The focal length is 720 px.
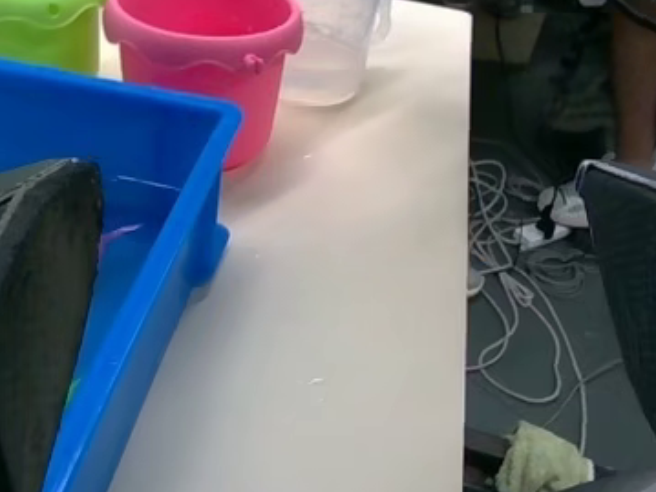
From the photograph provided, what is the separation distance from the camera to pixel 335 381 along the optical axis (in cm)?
33.0

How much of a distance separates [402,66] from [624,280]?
0.503 meters

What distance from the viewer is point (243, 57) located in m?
0.369

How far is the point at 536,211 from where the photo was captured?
1.674 meters

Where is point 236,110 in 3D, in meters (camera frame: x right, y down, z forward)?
(-0.043, -0.064, 0.334)

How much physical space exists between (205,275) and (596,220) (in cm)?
27.0

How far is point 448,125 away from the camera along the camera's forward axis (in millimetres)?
515

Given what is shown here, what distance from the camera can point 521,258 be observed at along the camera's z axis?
155.6 centimetres

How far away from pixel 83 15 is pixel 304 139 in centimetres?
16.3

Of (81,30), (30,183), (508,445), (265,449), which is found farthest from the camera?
(508,445)

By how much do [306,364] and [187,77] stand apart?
160 mm

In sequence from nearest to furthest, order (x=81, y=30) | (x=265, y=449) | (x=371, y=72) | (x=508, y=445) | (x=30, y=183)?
(x=30, y=183) → (x=265, y=449) → (x=81, y=30) → (x=371, y=72) → (x=508, y=445)

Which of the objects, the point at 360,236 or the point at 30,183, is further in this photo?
the point at 360,236

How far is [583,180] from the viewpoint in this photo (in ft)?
0.328

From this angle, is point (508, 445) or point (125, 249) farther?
point (508, 445)

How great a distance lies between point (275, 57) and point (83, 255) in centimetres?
31.5

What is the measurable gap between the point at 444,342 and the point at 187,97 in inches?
6.78

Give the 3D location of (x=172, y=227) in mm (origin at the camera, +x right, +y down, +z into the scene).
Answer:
(-57, -7, 262)

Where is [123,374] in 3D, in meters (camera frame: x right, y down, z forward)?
(-0.061, 0.038, 0.212)

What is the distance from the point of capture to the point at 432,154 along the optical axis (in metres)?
0.491

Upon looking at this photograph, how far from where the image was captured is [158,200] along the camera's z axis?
0.361 m

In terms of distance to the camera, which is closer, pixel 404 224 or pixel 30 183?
pixel 30 183

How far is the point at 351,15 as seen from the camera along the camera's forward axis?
1.542ft
